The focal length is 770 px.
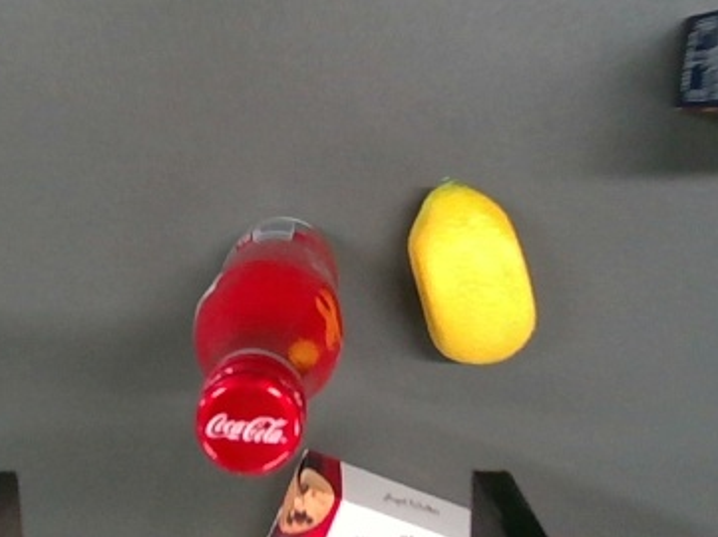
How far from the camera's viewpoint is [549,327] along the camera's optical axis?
402 millimetres

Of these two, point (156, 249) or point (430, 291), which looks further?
point (156, 249)

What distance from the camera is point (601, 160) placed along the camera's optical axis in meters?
0.386

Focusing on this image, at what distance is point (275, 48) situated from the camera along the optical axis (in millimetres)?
362

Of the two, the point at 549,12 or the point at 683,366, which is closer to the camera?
the point at 549,12

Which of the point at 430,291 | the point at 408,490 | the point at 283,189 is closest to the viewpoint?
the point at 430,291

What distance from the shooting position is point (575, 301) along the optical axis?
15.75 inches

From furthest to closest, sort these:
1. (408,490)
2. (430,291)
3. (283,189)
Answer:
1. (408,490)
2. (283,189)
3. (430,291)

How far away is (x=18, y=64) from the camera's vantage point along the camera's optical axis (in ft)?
1.158

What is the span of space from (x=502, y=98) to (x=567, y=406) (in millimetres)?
162

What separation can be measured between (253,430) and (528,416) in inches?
9.55

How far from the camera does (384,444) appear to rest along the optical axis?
407 millimetres

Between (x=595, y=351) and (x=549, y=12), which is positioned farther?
(x=595, y=351)

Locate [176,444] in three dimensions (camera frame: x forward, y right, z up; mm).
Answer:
(398, -96, -92)

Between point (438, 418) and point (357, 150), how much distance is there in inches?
5.71

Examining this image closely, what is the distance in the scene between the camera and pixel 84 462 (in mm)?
396

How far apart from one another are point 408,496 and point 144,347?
0.501 feet

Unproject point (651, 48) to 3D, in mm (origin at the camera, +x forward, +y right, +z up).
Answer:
(377, 140, 106)

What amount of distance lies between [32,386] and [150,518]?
93mm

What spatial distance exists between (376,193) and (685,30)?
6.48 inches

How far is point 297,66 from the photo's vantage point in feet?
1.198

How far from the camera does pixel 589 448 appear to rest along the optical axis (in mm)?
417

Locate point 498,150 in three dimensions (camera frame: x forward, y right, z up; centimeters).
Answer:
(38.2, 6.7, 5.8)
